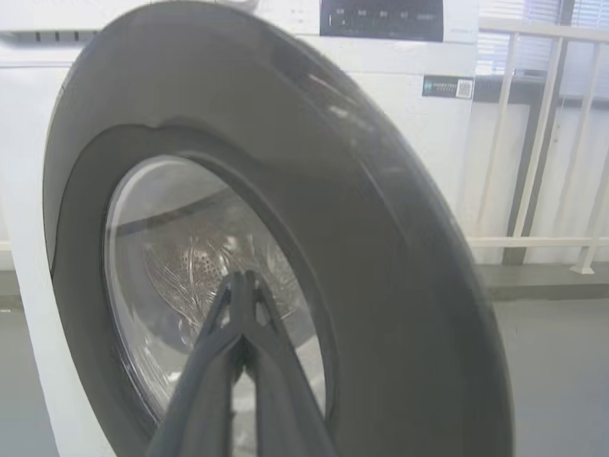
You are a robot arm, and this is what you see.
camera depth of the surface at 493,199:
1490 mm
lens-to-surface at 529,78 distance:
1304 mm
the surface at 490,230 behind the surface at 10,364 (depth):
734 mm
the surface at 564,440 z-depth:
791 mm
